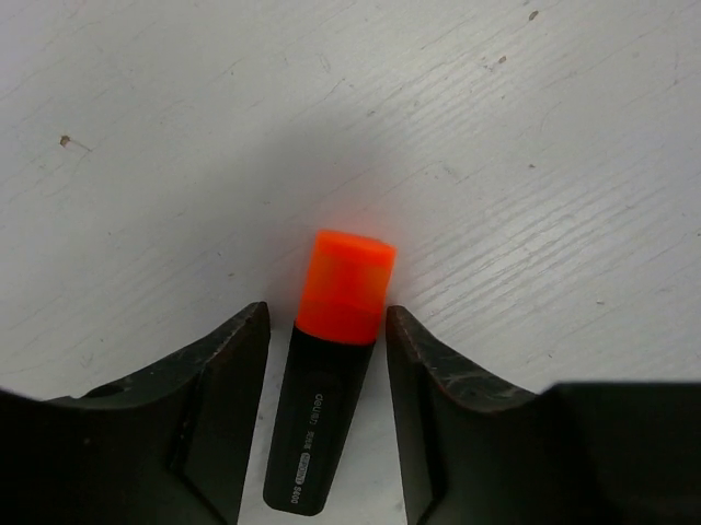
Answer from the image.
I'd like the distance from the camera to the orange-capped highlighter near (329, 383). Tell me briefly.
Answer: From the lens, the orange-capped highlighter near (329, 383) is about 0.141 meters away.
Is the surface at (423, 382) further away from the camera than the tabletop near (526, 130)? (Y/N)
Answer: N.
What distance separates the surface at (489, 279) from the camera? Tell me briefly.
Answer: The camera sees the surface at (489, 279) at a depth of 0.148 meters.
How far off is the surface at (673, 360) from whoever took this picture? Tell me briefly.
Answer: From where the picture was taken, the surface at (673, 360) is about 0.155 meters away.
